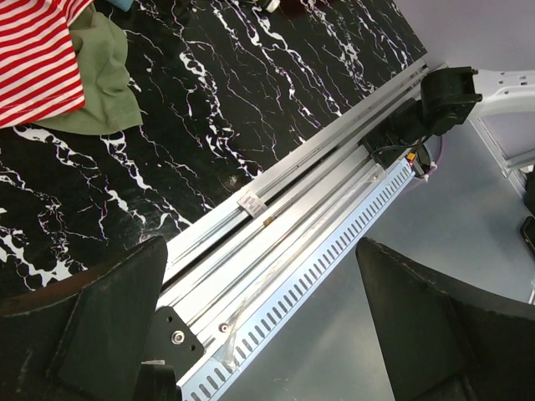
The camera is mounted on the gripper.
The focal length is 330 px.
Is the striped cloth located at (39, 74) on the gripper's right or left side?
left
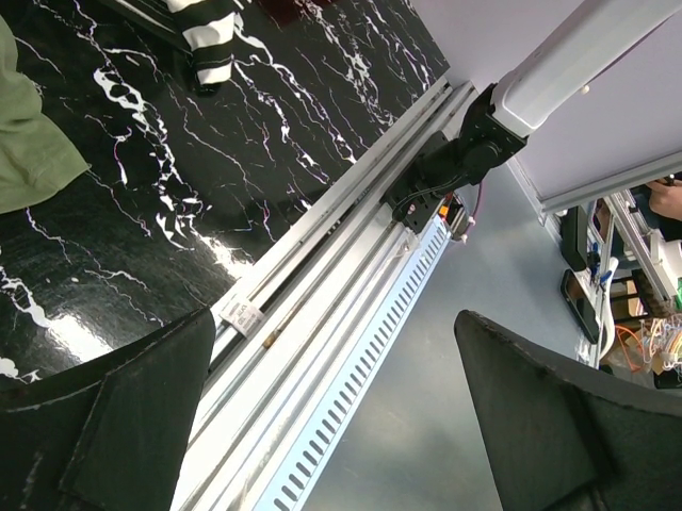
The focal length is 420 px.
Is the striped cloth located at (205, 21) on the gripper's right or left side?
left
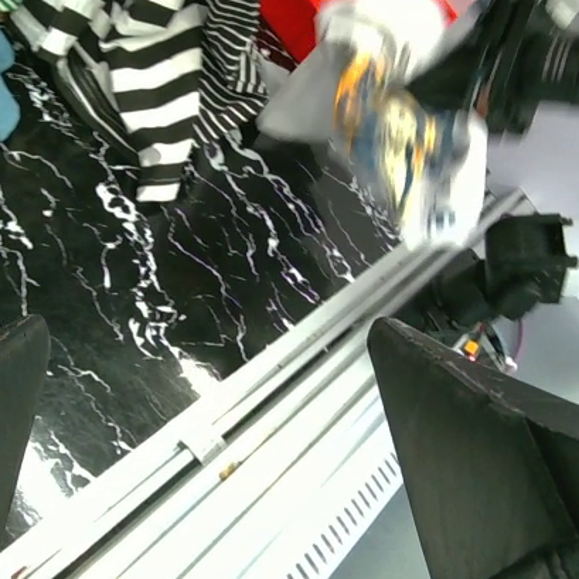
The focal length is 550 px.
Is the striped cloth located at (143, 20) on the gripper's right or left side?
left
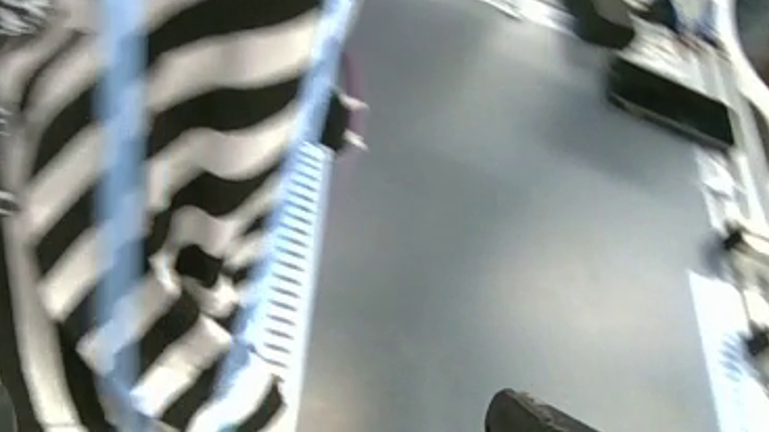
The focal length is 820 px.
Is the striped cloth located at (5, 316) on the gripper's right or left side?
left
